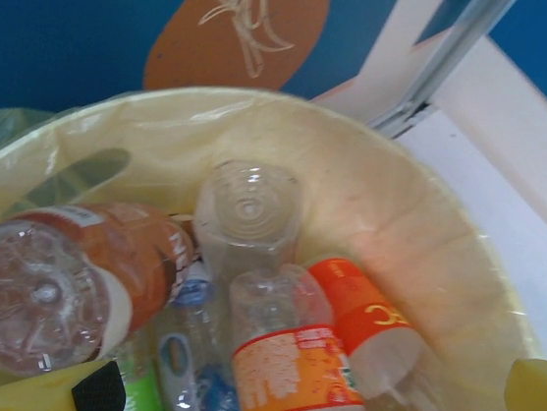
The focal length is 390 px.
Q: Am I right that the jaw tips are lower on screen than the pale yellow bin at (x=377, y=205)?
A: Yes.
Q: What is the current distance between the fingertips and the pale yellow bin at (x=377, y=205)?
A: 0.172 m.
